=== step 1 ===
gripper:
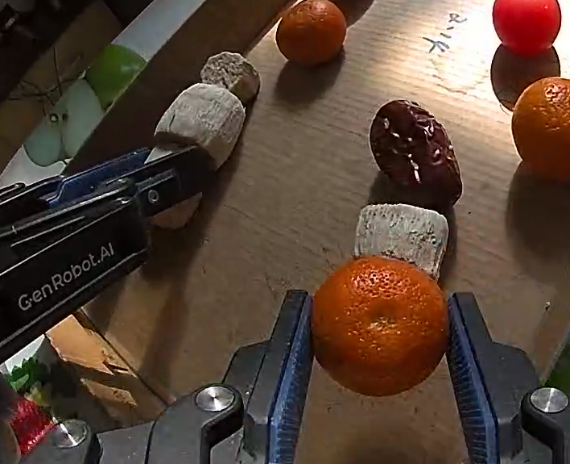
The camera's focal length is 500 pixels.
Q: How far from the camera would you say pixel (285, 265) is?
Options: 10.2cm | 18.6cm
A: 18.6cm
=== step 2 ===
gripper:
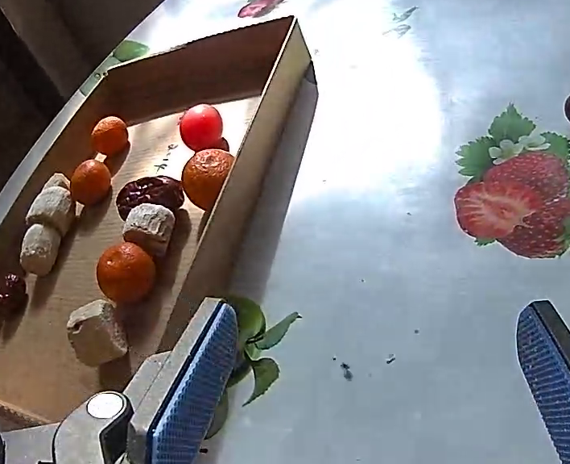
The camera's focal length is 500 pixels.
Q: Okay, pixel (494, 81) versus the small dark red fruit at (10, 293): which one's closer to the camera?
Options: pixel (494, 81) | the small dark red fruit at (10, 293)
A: pixel (494, 81)
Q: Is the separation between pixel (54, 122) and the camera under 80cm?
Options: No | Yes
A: Yes
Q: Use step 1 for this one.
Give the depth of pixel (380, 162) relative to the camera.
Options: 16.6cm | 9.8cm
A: 16.6cm
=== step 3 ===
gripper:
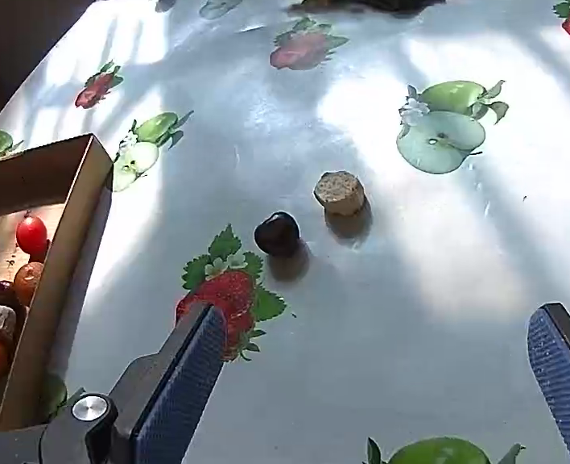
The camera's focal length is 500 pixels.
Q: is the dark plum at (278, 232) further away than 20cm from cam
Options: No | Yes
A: Yes
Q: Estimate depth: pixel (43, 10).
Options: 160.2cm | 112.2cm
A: 160.2cm
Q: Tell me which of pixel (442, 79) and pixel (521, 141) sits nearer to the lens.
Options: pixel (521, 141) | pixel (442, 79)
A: pixel (521, 141)
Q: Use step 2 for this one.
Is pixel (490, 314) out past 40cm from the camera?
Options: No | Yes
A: No
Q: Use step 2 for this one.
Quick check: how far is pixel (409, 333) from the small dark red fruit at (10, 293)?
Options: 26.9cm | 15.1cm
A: 26.9cm
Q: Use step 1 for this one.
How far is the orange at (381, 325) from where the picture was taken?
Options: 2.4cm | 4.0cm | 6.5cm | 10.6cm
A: 10.6cm
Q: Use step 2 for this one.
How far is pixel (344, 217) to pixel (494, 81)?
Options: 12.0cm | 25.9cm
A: 12.0cm
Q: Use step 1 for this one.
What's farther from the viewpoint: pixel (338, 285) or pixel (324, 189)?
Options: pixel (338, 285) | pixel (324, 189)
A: pixel (324, 189)
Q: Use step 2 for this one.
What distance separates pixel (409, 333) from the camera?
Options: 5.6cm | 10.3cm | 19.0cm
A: 19.0cm
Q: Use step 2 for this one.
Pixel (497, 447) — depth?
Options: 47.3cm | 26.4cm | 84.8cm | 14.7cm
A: 14.7cm
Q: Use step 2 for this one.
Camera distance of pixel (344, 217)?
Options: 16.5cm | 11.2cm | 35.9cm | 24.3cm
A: 24.3cm
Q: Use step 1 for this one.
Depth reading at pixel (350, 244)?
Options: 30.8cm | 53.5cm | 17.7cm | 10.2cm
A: 17.7cm
